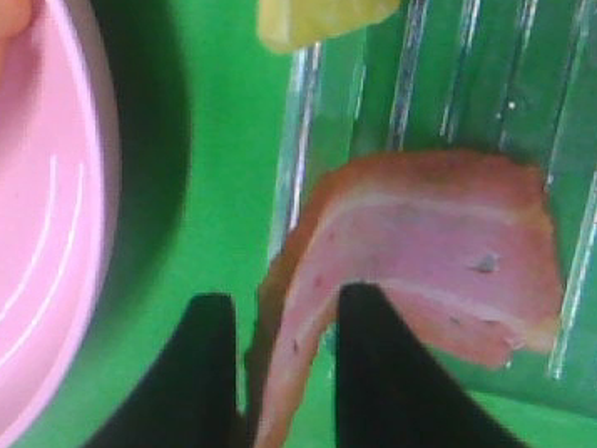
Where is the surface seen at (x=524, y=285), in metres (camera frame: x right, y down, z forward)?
(0.049, 0.013, 0.188)

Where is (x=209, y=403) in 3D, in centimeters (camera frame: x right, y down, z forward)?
(-0.9, 1.8, 8.9)

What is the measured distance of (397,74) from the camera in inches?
7.35

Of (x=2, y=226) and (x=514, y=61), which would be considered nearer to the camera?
(x=514, y=61)

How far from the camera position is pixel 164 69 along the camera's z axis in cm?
19.7

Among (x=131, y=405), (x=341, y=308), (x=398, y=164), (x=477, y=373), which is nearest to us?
(x=131, y=405)

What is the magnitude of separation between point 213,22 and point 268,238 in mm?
55

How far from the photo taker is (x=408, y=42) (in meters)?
0.184

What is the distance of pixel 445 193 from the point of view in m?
0.182

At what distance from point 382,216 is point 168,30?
67 millimetres

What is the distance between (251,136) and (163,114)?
0.023 meters

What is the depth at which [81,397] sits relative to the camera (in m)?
0.237

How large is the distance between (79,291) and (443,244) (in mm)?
84

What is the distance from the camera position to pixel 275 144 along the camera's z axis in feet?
0.652

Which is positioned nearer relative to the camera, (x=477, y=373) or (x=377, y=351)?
(x=377, y=351)

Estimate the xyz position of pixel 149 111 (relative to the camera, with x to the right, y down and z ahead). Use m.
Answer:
(-0.036, -0.028, 0.202)

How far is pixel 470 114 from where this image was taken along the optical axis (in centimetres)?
18.7

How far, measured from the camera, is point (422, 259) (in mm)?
187

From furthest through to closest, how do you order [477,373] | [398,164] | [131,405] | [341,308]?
[477,373], [398,164], [341,308], [131,405]

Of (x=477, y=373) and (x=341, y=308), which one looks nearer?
(x=341, y=308)

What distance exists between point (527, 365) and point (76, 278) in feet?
0.355

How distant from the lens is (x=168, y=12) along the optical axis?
0.192 metres
